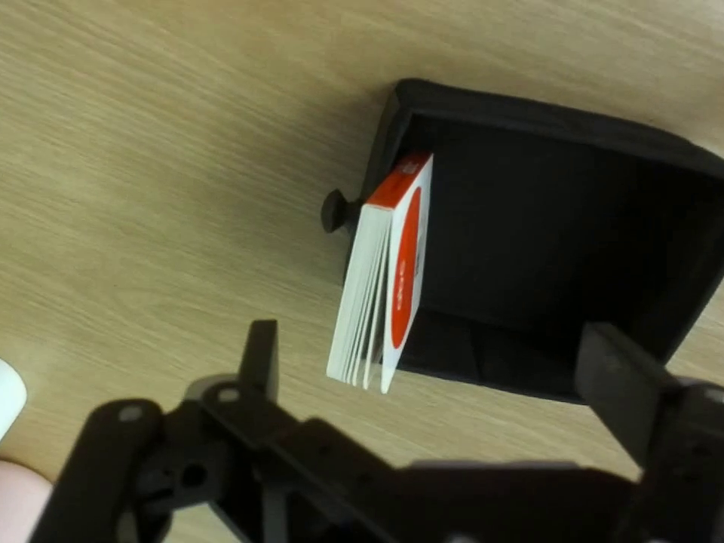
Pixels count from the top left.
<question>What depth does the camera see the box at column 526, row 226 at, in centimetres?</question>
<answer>Estimated at 32.7 cm.</answer>
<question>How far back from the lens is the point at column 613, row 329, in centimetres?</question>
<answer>Depth: 15.4 cm.</answer>
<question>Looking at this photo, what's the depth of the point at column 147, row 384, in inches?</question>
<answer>It's 15.6 in away.</answer>
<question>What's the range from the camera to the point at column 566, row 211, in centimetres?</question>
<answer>Roughly 32.2 cm.</answer>
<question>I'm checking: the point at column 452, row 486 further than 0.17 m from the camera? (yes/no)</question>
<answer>no</answer>
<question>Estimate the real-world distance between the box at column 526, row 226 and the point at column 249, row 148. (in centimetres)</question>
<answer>Best guess: 16.6 cm.</answer>
